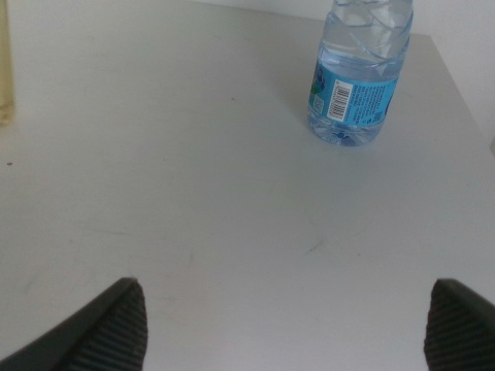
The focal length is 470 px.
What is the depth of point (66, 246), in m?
0.28
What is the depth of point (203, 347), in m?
0.24
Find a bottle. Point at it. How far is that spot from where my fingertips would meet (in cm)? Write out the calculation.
Where the fingertips would meet: pixel (290, 308), depth ≈ 11.9 cm
Bottle: pixel (364, 42), depth ≈ 33.5 cm
Ahead = object depth - fingertip depth = 33.5 - 11.9 = 21.6 cm
Right of the fingertips ≈ 6.5 cm
Down from the fingertips ≈ -13.3 cm
Total distance = √(ahead² + right² + down²) = √(21.6² + 6.5² + (-13.3)²) = 26.2 cm
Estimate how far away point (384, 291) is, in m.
0.28
